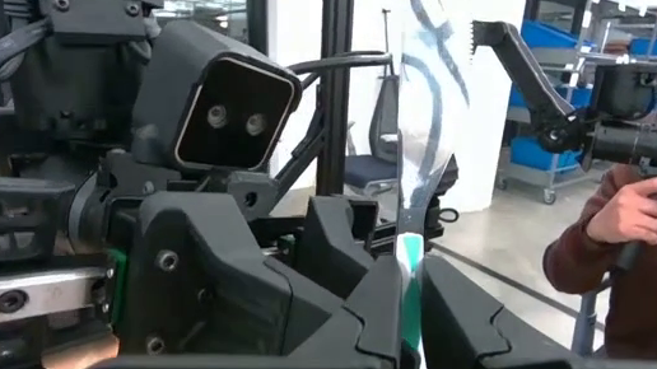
From the camera's viewpoint, is the spot at pixel column 233, row 78 closer in than the person @ column 656, row 213?
Yes.
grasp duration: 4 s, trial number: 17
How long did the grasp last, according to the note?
The grasp lasted 4 s.
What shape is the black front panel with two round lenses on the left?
It is a rectangle with rounded corners.
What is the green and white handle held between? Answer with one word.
Fingers
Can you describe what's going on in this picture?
A black robot gripper is holding an upright utensil with a shiny metal blade and a green and white handle. Another robot arm is on the left, and a person in a dark reddish-brown top stands at the right edge with a hand on some black equipment. Behind them are a chair, a white wall or panel and shelving with blue bins.
Depth of the spot at pixel column 131, row 8 from the viewer in metres? Roughly is fine. Reply in plain English.
It's 0.20 m away.
Does the gap between the lens and the spot at pixel column 145, row 104 exceed 0.09 m?
Yes.
Would you say the spot at pixel column 52, row 55 is behind the spot at pixel column 288, row 8, depth-wise, from the camera's view?
No.
